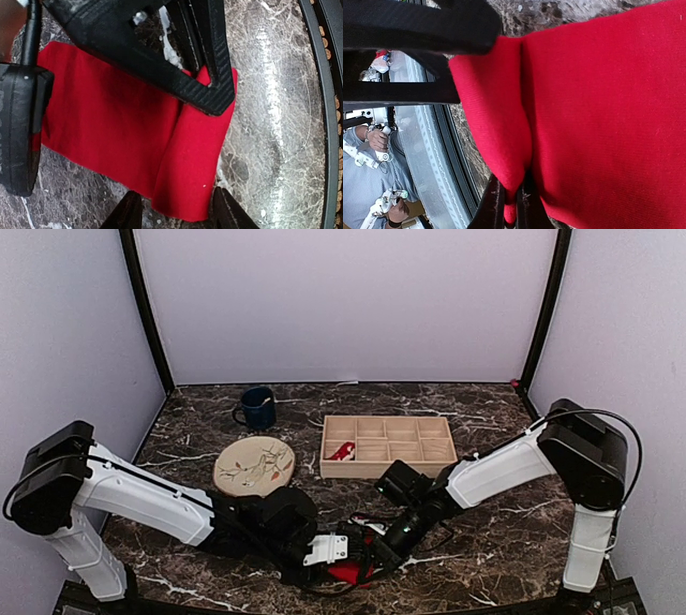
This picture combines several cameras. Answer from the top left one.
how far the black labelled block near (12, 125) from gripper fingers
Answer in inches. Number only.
3.0
